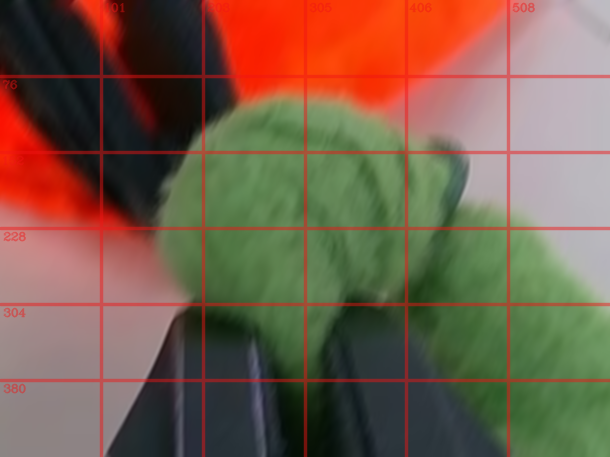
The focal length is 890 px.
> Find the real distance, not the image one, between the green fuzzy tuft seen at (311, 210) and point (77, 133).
It comes to 83 millimeters.
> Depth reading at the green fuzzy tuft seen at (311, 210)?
It's 89 millimeters away.
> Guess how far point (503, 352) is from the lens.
About 100 millimeters.
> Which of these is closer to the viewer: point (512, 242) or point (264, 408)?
Going with point (264, 408).
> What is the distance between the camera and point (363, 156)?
The depth is 94 millimeters.
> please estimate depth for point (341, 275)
About 88 millimeters.
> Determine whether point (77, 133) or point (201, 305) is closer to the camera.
Should be point (201, 305).
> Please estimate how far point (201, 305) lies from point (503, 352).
Looks like 35 millimeters.
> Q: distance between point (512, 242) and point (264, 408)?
Just about 45 millimeters.
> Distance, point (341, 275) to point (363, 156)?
Roughly 14 millimeters.
